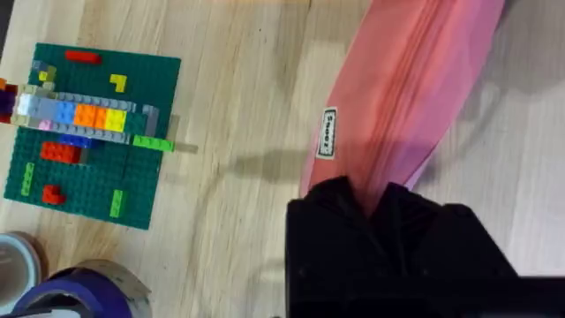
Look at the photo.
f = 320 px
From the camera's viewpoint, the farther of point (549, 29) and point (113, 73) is point (113, 73).
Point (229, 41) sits 294 millimetres from the camera.
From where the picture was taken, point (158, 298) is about 286 millimetres away.
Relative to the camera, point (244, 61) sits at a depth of 289 millimetres.
